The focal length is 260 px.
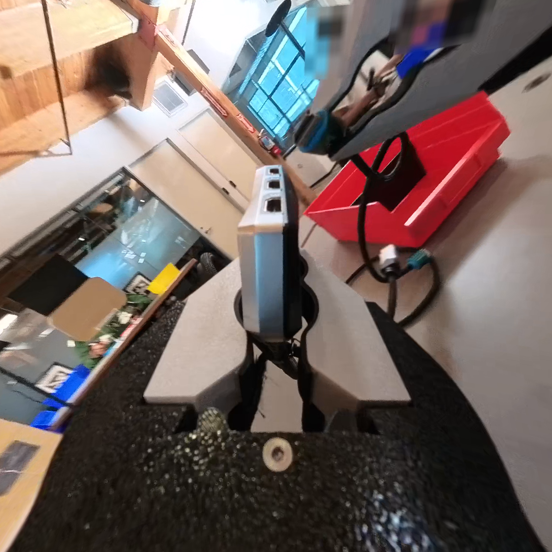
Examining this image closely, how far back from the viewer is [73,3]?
262.9 centimetres

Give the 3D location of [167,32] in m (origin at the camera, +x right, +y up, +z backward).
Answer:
(-1.352, 3.028, -3.183)

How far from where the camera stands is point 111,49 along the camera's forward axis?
3.499m

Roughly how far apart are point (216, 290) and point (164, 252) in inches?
167.73

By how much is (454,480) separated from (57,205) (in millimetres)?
4455

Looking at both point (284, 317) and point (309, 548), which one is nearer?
point (309, 548)

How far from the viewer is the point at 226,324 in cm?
8.4

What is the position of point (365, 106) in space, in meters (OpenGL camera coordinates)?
(0.637, 1.207, -1.827)

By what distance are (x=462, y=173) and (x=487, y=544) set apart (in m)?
0.421

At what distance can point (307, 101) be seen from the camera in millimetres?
5013

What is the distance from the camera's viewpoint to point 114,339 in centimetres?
158.5

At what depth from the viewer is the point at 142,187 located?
3.989 metres

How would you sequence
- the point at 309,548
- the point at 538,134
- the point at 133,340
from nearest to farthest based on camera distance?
1. the point at 309,548
2. the point at 538,134
3. the point at 133,340

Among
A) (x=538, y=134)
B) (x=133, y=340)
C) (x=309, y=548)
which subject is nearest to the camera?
(x=309, y=548)

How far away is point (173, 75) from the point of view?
4503mm

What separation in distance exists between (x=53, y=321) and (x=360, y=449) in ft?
5.947

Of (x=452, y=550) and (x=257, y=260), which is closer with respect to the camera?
(x=452, y=550)

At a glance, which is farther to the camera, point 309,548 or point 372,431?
point 372,431

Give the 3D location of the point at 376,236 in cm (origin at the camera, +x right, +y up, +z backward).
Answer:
(17.5, 6.8, -44.6)

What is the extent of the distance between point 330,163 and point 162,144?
288.9cm

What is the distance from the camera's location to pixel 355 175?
1.999 feet

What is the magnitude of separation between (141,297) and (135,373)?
2.487 m

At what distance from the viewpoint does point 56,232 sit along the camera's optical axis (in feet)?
10.879
